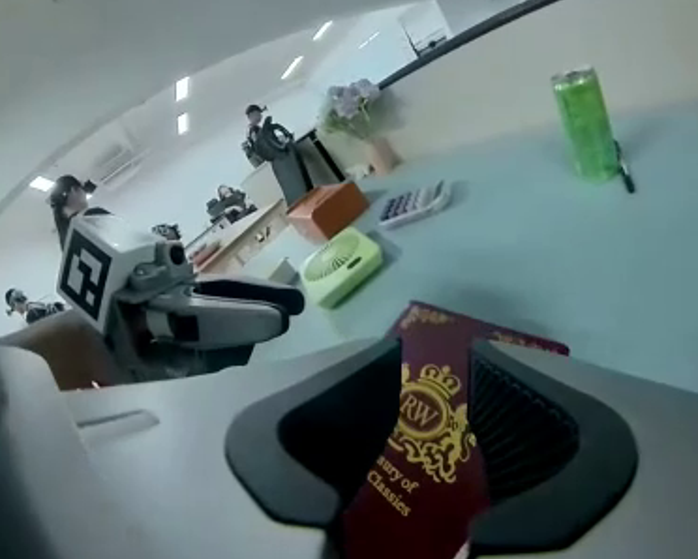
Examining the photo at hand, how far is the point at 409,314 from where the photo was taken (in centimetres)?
25.8

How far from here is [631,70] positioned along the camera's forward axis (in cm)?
22.6

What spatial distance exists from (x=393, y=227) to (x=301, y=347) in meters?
0.255

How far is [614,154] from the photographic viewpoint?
218 mm

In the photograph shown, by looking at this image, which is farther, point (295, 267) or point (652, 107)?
point (295, 267)

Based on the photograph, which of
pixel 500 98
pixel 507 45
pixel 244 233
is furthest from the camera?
pixel 244 233

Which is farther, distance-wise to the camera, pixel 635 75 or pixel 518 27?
pixel 518 27

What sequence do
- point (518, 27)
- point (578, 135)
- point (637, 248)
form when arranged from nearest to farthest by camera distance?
point (637, 248)
point (578, 135)
point (518, 27)

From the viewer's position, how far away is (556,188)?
299mm

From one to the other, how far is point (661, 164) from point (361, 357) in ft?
1.325

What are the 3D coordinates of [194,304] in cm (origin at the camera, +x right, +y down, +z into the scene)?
(-10.8, 2.1, 20.2)

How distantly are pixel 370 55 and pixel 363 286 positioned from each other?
18.780ft

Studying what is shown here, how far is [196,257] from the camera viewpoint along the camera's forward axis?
73.72 inches

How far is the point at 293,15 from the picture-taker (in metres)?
2.208

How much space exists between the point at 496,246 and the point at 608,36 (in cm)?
42.7

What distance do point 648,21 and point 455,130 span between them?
1.629 feet

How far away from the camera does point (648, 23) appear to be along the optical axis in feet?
0.493

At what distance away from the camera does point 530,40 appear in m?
0.319

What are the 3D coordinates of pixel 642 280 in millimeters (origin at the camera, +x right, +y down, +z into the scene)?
(235, 18, 158)

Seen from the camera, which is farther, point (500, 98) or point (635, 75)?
point (500, 98)

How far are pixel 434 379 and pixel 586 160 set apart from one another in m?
0.308

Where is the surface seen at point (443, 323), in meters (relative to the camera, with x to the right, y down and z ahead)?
(0.075, 0.038, 0.227)

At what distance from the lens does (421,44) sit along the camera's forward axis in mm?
3883
